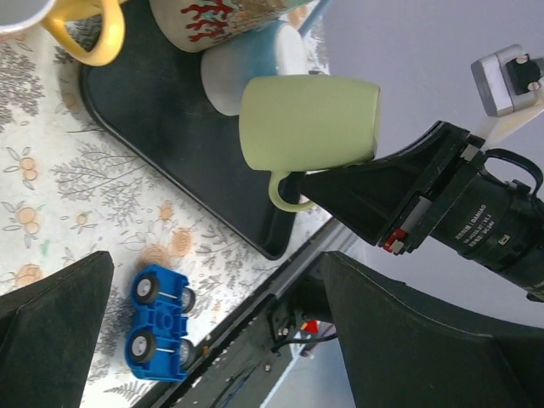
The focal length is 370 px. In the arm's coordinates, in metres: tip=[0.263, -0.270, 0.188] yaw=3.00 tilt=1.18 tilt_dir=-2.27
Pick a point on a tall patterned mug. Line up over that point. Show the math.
Tall patterned mug: at (199, 23)
Spot straight below the gripper: (24, 238)
Offset right in the picture ≈ 0.127 m
Offset up in the picture ≈ 0.193 m
Picture right, in the arm's axes = (cos(yaw), sin(yaw)) = (cos(3.00), sin(3.00)) = (-0.990, 0.141)
Picture up, in the arm's axes = (-sin(yaw), cos(yaw)) = (-0.141, -0.990)
Move = offset right * picture right + offset up * picture up = 0.127 * (-0.990, 0.141) + 0.193 * (-0.141, -0.990) = (-0.153, -0.173) m
Target = tip + move = (0.263, -0.270) + (-0.153, -0.173) = (0.110, -0.443) m
Distance to move = sqrt((-0.153)^2 + (-0.173)^2) = 0.231 m
Lined up before moving (within 0.02 m)? 0.231 >= 0.02, so no
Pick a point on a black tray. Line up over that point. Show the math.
Black tray: at (146, 102)
Spot straight below the gripper: (24, 238)
Offset right in the picture ≈ 0.104 m
Offset up in the picture ≈ 0.122 m
Picture right, in the arm's axes = (cos(yaw), sin(yaw)) = (cos(3.00), sin(3.00)) = (-0.990, 0.141)
Picture up, in the arm's axes = (-sin(yaw), cos(yaw)) = (-0.141, -0.990)
Move = offset right * picture right + offset up * picture up = 0.104 * (-0.990, 0.141) + 0.122 * (-0.141, -0.990) = (-0.120, -0.106) m
Target = tip + move = (0.263, -0.270) + (-0.120, -0.106) = (0.143, -0.376) m
Distance to move = sqrt((-0.120)^2 + (-0.106)^2) = 0.160 m
Lined up before moving (within 0.02 m)? 0.160 >= 0.02, so no
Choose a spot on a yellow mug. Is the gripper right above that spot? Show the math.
Yellow mug: at (113, 29)
Spot straight below the gripper: (24, 238)
Offset right in the picture ≈ 0.003 m
Offset up in the picture ≈ 0.121 m
Picture right, in the arm's axes = (cos(yaw), sin(yaw)) = (cos(3.00), sin(3.00)) = (-0.990, 0.141)
Picture up, in the arm's axes = (-sin(yaw), cos(yaw)) = (-0.141, -0.990)
Move = offset right * picture right + offset up * picture up = 0.003 * (-0.990, 0.141) + 0.121 * (-0.141, -0.990) = (-0.020, -0.119) m
Target = tip + move = (0.263, -0.270) + (-0.020, -0.119) = (0.243, -0.389) m
Distance to move = sqrt((-0.020)^2 + (-0.119)^2) = 0.121 m
Lined up (within 0.02 m)? 0.121 >= 0.02, so no
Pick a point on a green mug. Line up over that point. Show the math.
Green mug: at (308, 114)
Spot straight below the gripper: (24, 238)
Offset right in the picture ≈ 0.138 m
Offset up in the picture ≈ 0.093 m
Picture right, in the arm's axes = (cos(yaw), sin(yaw)) = (cos(3.00), sin(3.00)) = (-0.990, 0.141)
Picture up, in the arm's axes = (-sin(yaw), cos(yaw)) = (-0.141, -0.990)
Move = offset right * picture right + offset up * picture up = 0.138 * (-0.990, 0.141) + 0.093 * (-0.141, -0.990) = (-0.150, -0.073) m
Target = tip + move = (0.263, -0.270) + (-0.150, -0.073) = (0.113, -0.343) m
Distance to move = sqrt((-0.150)^2 + (-0.073)^2) = 0.167 m
Lined up before moving (within 0.02 m)? 0.167 >= 0.02, so no
